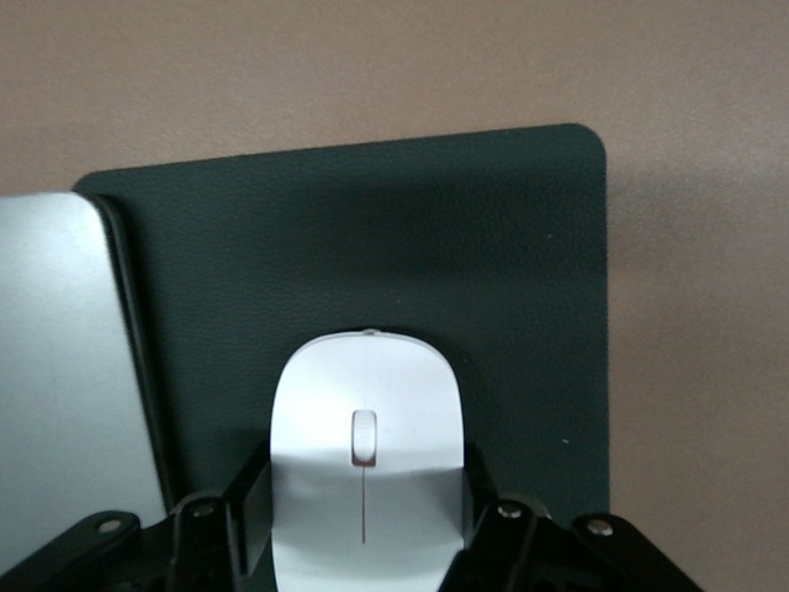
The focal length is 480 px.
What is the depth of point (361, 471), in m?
0.134
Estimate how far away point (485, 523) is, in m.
0.110
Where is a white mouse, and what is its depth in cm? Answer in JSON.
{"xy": [367, 418], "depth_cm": 13.5}
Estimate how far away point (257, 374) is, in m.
0.154
